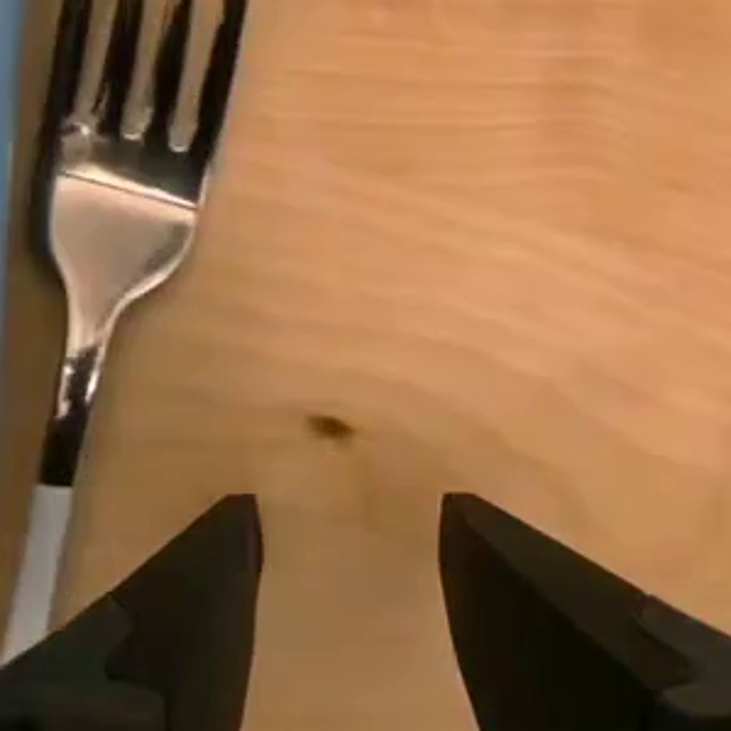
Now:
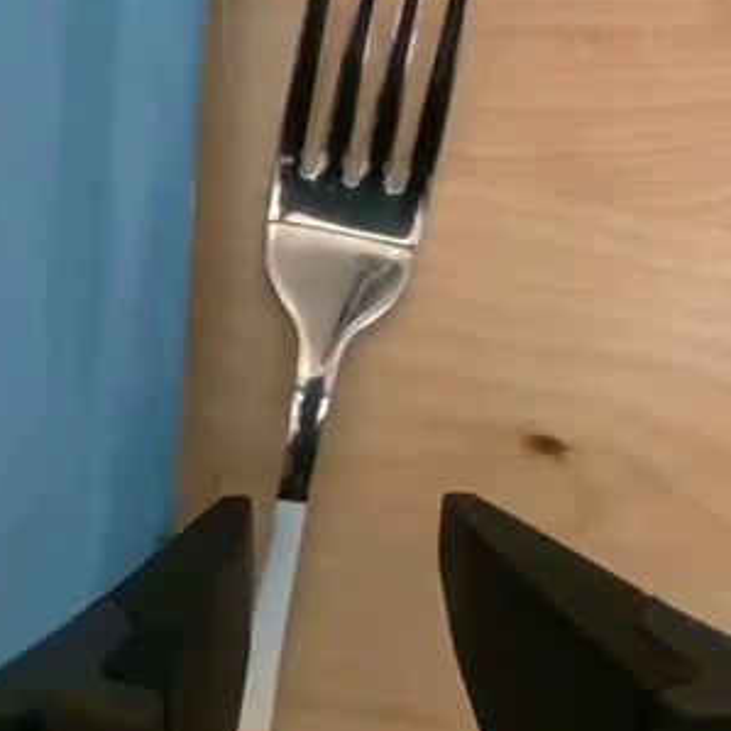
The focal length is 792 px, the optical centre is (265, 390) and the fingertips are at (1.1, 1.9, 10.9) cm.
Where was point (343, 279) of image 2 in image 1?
[123, 242]
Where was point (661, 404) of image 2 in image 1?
[444, 387]
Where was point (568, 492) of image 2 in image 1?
[350, 476]
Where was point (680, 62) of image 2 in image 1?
[469, 40]
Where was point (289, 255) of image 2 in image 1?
[66, 212]
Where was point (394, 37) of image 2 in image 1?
out of view
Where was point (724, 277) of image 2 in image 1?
[509, 262]
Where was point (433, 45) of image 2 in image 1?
out of view
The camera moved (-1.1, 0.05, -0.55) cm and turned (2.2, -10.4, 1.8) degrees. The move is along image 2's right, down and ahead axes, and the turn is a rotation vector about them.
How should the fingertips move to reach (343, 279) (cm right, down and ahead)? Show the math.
In image 1: (123, 242)
Lens distortion: small
Corrected for the turn = (123, 242) rotated by (-2.2, 10.4, -1.8) degrees = (265, 278)
Disparity in x = 265 - 343 = -78 px
Pixels from centre = 265 - 265 = 0 px
Depth = (focal length × move right - pixels from centre × move ahead) / disparity = (792 × (-1.1) - 0 × (-0.55)) / (-78) = (-871.2 - 0) / (-78) = -871.2 / (-78) = 11.2 cm
Right of the camera = (x - centre x) × depth / focal length = (343 - 265) × 11.2 / 792 = 1.1 cm
Down from the camera = (y - centre y) × depth / focal length = (279 - 390) × 11.2 / 792 = -1.6 cm
Offset = (right, down, depth) - fingertips = (1.1, -1.6, 11.2) - (1.1, 1.9, 10.9) = (0.0, -3.5, 0.3) cm
Between the fingers? no
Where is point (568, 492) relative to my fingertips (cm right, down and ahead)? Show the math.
In image 1: (350, 476)
Lens distortion: small
Corrected for the turn = (350, 476) rotated by (-2.2, 10.4, -1.8) degrees = (504, 506)
Disparity in x = 504 - 568 = -64 px
Pixels from centre = 504 - 265 = 239 px
Depth = (focal length × move right - pixels from centre × move ahead) / disparity = (792 × (-1.1) - 239 × (-0.55)) / (-64) = (-871.2 - (-131.45)) / (-64) = -739.75 / (-64) = 11.6 cm
Right of the camera = (x - centre x) × depth / focal length = (568 - 265) × 11.6 / 792 = 4.4 cm
Down from the camera = (y - centre y) × depth / focal length = (492 - 390) × 11.6 / 792 = 1.5 cm
Offset = (right, down, depth) - fingertips = (4.4, 1.5, 11.6) - (1.1, 1.9, 10.9) = (3.3, -0.4, 0.7) cm
Between the fingers? maybe
